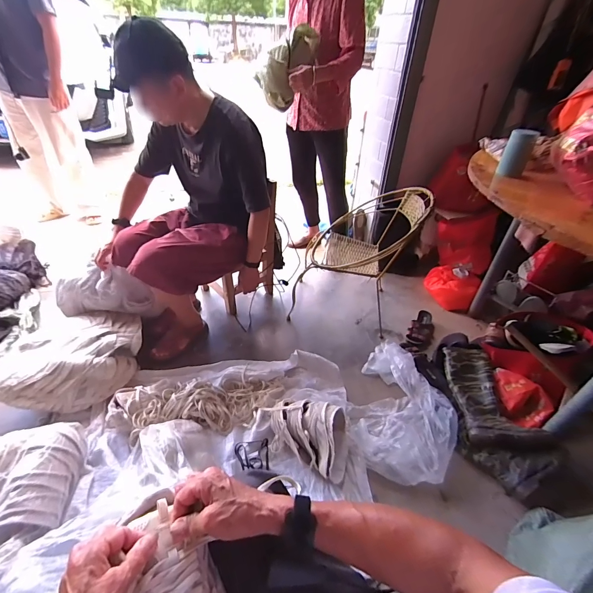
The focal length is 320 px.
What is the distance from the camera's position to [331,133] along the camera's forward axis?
1.625 meters

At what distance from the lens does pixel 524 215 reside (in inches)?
28.94

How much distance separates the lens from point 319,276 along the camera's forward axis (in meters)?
1.951

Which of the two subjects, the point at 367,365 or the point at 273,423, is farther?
the point at 367,365

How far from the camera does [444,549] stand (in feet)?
1.116

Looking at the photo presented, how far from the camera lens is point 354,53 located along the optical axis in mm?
1333

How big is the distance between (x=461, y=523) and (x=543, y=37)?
6.884 ft

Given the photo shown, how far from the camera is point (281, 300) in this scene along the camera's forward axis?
1681 millimetres

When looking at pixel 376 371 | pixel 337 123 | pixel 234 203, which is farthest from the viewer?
pixel 337 123

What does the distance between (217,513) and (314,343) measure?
117.4 cm

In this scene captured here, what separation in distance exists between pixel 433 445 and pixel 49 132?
8.796 feet

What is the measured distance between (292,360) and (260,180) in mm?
698

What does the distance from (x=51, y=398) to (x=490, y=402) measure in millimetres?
1450

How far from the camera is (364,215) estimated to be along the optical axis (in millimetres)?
2141

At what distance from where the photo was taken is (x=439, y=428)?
3.464ft

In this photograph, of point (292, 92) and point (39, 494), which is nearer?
point (39, 494)

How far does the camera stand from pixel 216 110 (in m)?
1.021

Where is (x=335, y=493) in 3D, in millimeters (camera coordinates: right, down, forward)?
(116, 581, 950)

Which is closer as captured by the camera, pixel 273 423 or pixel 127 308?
pixel 273 423

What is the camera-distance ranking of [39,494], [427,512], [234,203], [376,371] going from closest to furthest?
[39,494], [427,512], [234,203], [376,371]

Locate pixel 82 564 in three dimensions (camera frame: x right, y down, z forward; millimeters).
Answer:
(-213, 267, 322)

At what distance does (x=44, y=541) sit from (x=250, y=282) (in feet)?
3.101

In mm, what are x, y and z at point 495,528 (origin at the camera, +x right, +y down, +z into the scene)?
(575, 669, 932)
